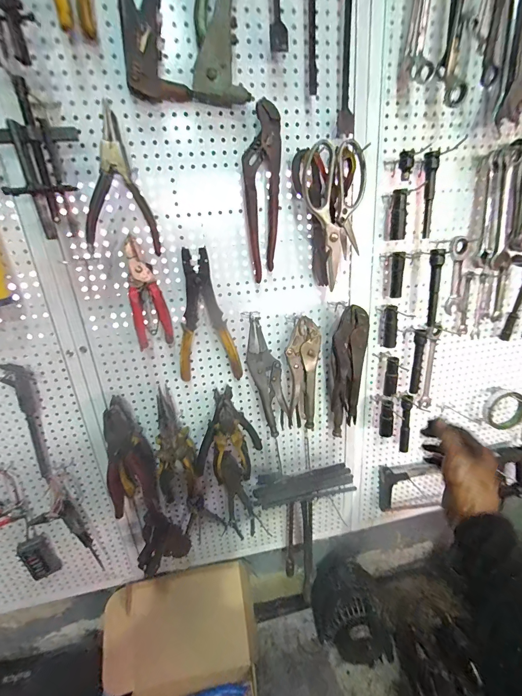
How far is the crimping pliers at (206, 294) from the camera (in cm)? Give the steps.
Opposite edges: (187, 248), (187, 382)
Real size parallel to the image plane ≈ 22.2 cm
Apparent size = 382 - 248 = 134 px
Focal length ≈ 320 px
Distance from the camera = focal length * real size / apparent size = 320 * 22.2 / 134 = 53.0 cm
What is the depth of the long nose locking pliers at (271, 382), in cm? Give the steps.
Opposite edges: (250, 313), (290, 426)
Real size parallel to the image plane ≈ 19.9 cm
Apparent size = sqrt((290 - 250)^2 + (426 - 313)^2) = 120 px
Distance from the camera = focal length * real size / apparent size = 320 * 19.9 / 120 = 53.1 cm
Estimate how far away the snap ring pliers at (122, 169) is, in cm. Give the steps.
Opposite edges: (106, 100), (92, 250)
Real size parallel to the image plane ≈ 19.2 cm
Apparent size = sqrt((106 - 92)^2 + (250 - 100)^2) = 151 px
Distance from the camera = focal length * real size / apparent size = 320 * 19.2 / 151 = 40.7 cm
